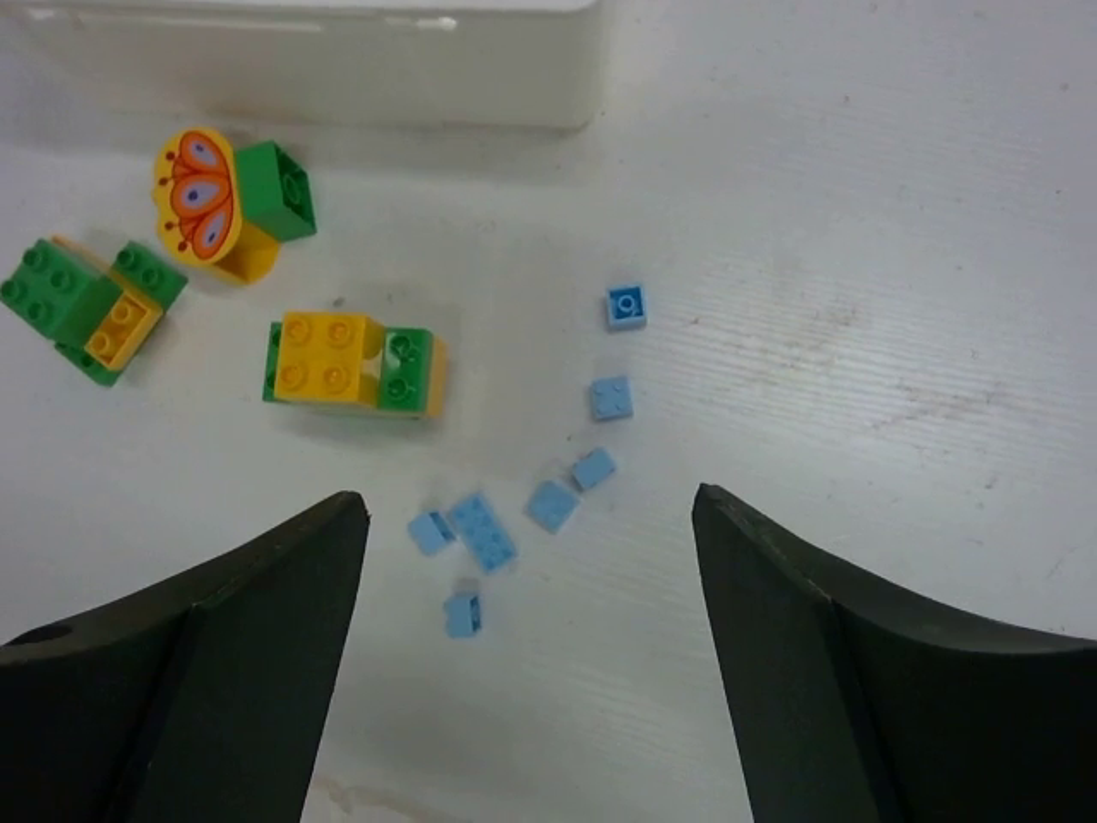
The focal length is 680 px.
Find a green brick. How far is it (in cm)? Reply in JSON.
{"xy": [143, 270], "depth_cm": 30.9}
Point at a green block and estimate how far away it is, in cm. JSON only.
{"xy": [276, 201], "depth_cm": 28.5}
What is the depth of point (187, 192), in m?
0.29
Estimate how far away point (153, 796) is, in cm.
7.2
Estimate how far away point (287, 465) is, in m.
0.30
